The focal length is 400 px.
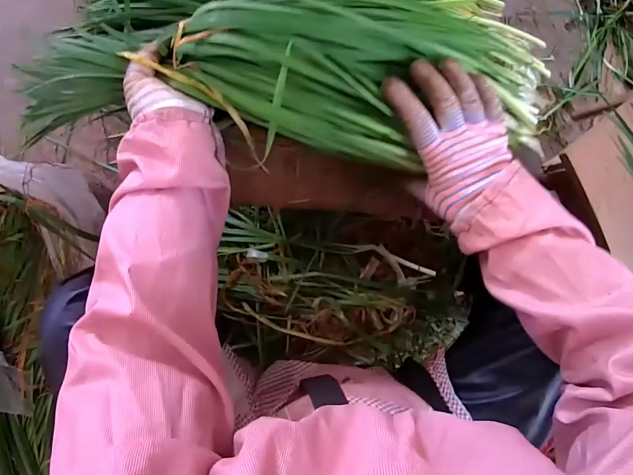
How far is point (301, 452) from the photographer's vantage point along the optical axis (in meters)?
0.223

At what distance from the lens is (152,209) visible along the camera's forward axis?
28.4 centimetres

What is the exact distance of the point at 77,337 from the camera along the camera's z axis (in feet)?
0.819

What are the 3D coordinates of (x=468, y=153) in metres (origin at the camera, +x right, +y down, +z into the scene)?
(0.127, -0.073, 0.315)

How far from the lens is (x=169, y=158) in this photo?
0.980 ft

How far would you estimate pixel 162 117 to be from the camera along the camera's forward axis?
30.5cm

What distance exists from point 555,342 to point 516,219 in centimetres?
11.7

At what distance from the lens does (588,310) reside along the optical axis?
243 millimetres

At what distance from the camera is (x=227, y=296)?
59.4cm

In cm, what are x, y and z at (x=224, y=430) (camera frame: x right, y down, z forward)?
(-6.9, 14.0, 26.3)

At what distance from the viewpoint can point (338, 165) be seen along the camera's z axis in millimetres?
400

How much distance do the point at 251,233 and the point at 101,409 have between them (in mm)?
406

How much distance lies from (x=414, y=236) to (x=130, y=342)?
1.377 feet

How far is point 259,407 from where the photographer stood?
412 mm

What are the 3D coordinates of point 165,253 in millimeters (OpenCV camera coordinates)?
(-108, 10, 272)
